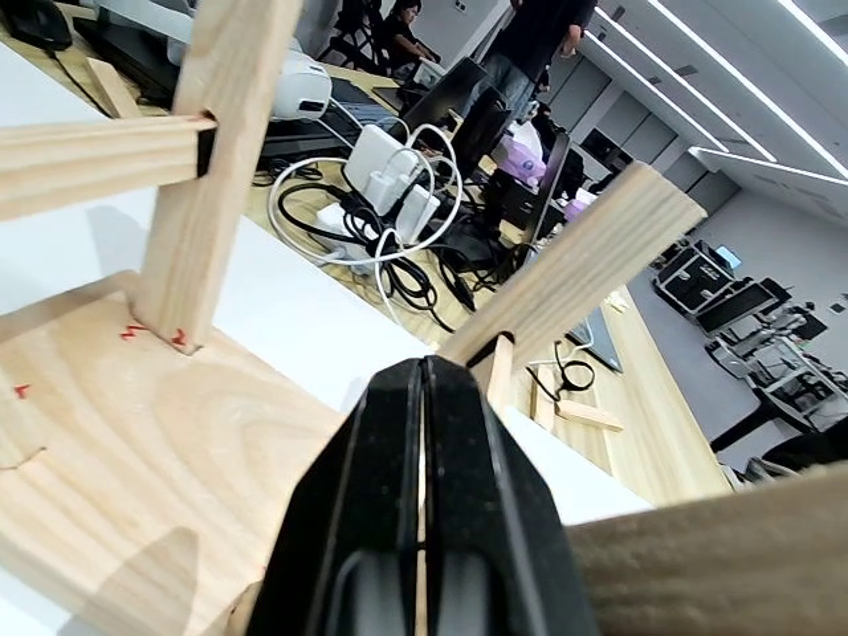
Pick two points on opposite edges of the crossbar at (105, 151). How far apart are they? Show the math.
Physical span ≈ 2.4 cm
Endpoints: (103, 121), (108, 195)
Apparent span = √((108 − 103)² + (195 − 121)²) = 74 px
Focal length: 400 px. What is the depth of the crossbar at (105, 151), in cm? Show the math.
Depth = focal length × physical span / apparent span = 400 × 2.4 / 74 = 13.0 cm
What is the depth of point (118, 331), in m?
0.219
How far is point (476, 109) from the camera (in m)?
0.913
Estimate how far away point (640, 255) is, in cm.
20.3
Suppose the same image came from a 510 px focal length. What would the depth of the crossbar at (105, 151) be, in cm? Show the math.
Depth = focal length × physical span / apparent span = 510 × 2.4 / 74 = 16.5 cm
